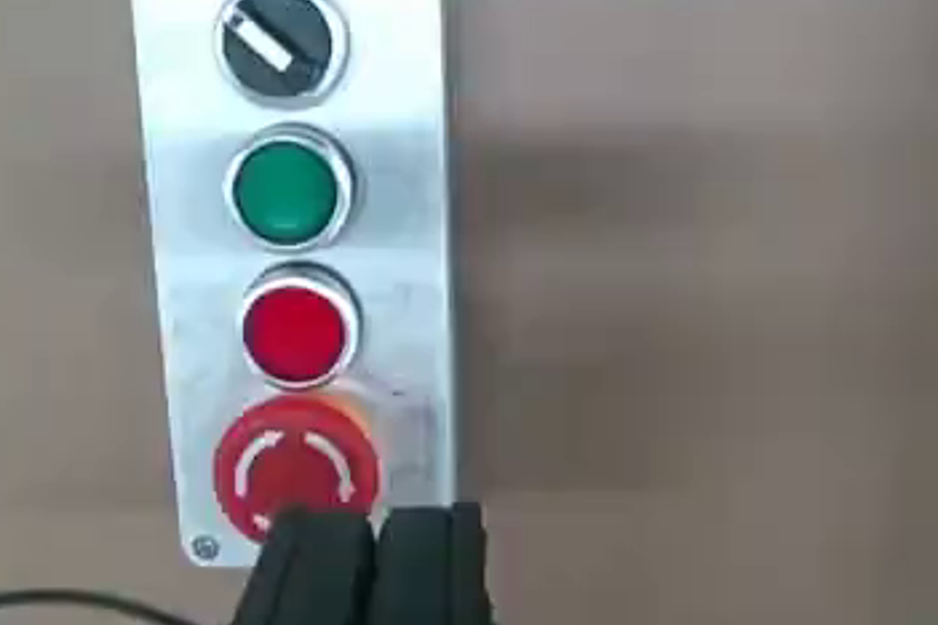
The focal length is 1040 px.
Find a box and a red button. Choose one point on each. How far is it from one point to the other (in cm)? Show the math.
Box: at (383, 212), depth ≈ 24.4 cm
Red button: at (289, 466), depth ≈ 23.6 cm
Difference across the image ≈ 6.2 cm
Depth difference = 24.4 - 23.6 = 0.8 cm
Distance = √(difference across the image² + depth difference²) = √(6.2² + 0.8²) = 6.3 cm
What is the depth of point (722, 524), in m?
0.334
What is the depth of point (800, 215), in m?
0.311
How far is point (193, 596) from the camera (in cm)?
34.4
